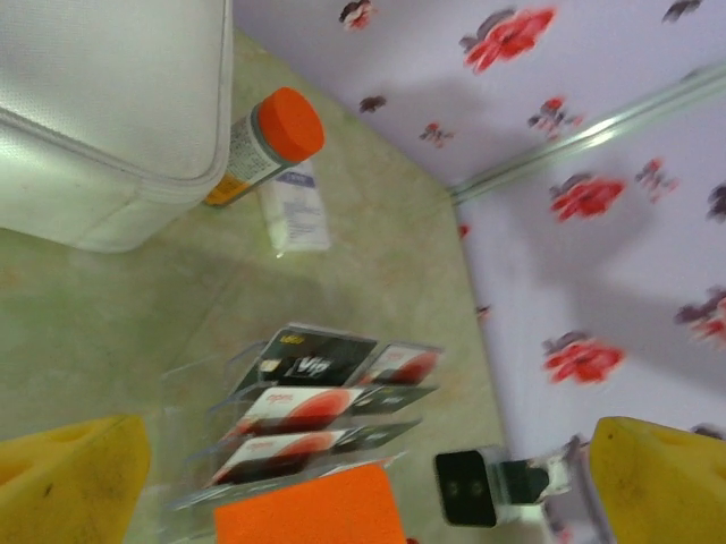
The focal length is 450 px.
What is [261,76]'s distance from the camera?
489 millimetres

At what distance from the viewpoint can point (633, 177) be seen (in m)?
0.725

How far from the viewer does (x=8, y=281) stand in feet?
0.794

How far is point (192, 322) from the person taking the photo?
1.070 feet

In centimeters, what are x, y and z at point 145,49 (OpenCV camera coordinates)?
(-12.2, -12.5, 24.7)

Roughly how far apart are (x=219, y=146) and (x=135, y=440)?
22.0 cm

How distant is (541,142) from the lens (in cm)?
79.0

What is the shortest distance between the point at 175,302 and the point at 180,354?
38 millimetres

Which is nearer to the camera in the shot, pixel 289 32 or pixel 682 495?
pixel 682 495

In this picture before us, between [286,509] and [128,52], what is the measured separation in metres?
0.241

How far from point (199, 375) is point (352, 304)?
0.683ft

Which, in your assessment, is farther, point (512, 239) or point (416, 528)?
point (512, 239)

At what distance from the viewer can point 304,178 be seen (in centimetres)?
45.2

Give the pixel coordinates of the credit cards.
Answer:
[320,399]

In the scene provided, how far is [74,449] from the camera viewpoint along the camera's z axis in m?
0.073

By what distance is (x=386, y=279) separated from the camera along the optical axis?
0.569 metres

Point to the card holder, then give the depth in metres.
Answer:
(297, 410), 0.278 metres

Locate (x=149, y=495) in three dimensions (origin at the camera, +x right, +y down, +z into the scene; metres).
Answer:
(-0.128, 0.134, 0.264)

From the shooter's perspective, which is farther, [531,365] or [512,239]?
[512,239]
